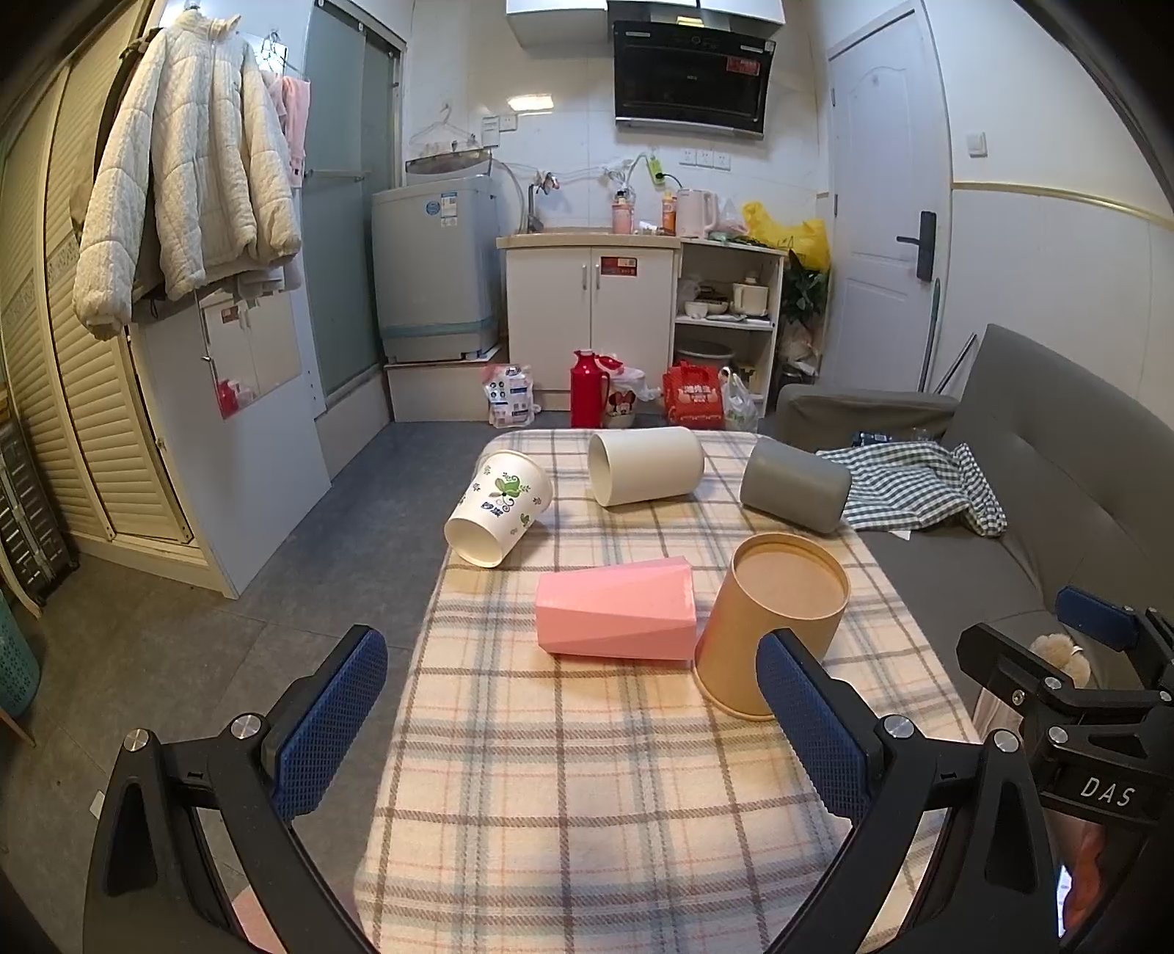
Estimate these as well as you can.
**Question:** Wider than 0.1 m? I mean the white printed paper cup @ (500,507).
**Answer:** no

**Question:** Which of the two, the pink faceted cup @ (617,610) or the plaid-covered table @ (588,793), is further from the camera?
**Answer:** the pink faceted cup

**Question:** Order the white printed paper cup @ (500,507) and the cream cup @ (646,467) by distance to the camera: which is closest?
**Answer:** the white printed paper cup

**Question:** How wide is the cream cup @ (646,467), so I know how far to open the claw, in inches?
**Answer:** ~2.7 in

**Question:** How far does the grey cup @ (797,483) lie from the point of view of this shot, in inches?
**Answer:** ~15.3 in

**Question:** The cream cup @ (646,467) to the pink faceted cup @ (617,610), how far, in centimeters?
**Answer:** ~18.6 cm

